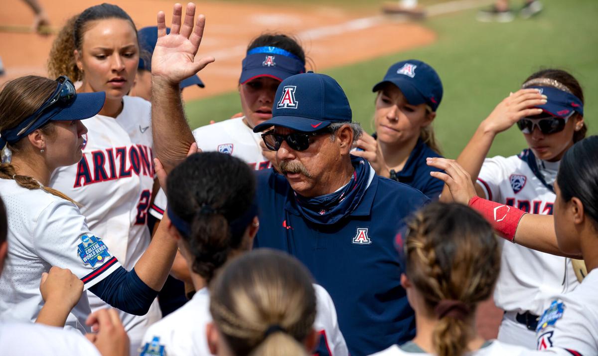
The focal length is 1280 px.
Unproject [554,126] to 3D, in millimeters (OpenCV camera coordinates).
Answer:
(1375, -278, 6914)

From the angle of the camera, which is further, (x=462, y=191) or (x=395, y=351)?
(x=462, y=191)

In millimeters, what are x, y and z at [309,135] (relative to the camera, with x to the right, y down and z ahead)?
(43, -178, 5441)

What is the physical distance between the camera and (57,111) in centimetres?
542

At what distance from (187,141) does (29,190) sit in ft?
3.04

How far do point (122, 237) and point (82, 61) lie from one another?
1166 millimetres

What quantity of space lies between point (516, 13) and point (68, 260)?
92.9 feet

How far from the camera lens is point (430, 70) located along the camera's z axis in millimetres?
7941

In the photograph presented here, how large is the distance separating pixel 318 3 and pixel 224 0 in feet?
9.02

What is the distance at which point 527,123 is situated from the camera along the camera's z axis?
707 cm

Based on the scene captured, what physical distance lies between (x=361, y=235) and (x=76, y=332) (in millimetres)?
1218

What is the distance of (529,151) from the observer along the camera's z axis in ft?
24.0

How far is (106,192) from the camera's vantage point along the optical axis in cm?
662

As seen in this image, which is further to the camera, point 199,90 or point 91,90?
point 199,90

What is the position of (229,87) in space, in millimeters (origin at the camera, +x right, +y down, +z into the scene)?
(-1201, -1572, 22187)

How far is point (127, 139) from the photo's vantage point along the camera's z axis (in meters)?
7.04

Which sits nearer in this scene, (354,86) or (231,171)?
(231,171)

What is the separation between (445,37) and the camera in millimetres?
28031

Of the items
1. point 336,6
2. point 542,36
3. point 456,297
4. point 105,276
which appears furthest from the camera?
point 336,6

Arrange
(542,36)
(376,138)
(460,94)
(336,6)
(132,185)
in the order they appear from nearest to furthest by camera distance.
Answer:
(132,185)
(376,138)
(460,94)
(542,36)
(336,6)

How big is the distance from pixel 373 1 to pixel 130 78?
103 ft

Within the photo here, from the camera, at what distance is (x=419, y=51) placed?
25859 millimetres

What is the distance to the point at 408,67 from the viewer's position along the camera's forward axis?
7.88m
